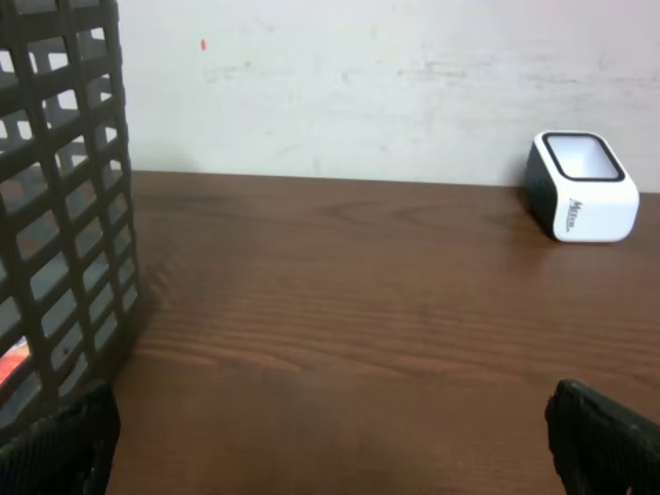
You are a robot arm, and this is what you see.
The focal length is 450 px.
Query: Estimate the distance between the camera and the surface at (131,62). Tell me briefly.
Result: I'd estimate 55.9 cm.
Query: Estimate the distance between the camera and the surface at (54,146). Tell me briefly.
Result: I'd estimate 20.0 cm.
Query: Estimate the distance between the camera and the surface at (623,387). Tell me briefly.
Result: I'd estimate 31.3 cm.
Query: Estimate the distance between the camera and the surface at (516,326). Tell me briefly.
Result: I'd estimate 36.6 cm.
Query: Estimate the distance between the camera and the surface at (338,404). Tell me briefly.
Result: I'd estimate 29.8 cm.
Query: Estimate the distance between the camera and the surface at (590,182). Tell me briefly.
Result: I'd estimate 46.3 cm.
